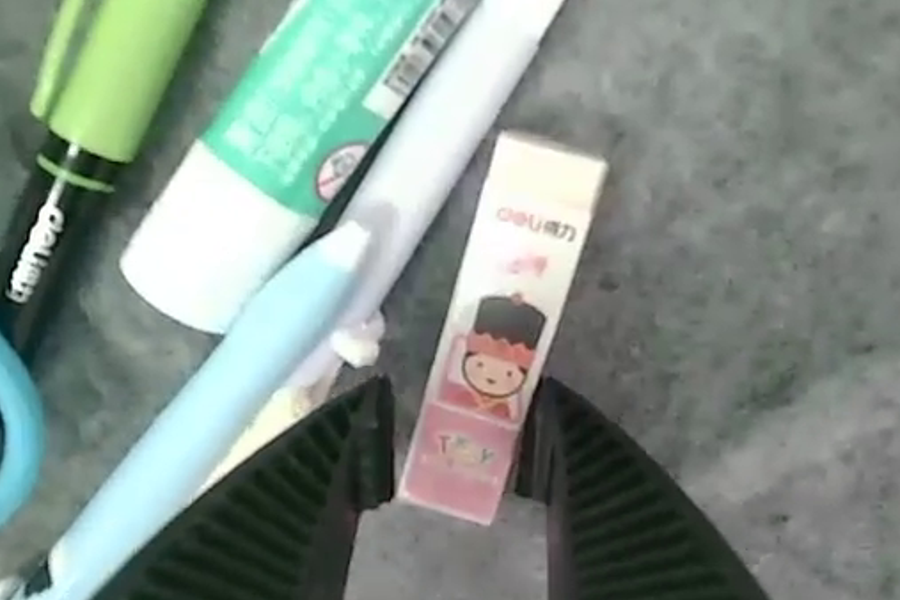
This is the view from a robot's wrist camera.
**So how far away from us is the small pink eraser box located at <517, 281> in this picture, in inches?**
About 4.8 in from the camera.

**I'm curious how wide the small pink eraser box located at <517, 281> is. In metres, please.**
Around 0.017 m across.

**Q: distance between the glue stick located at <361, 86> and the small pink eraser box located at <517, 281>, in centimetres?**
It's about 3.7 cm.

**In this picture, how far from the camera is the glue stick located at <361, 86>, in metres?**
Approximately 0.109 m.

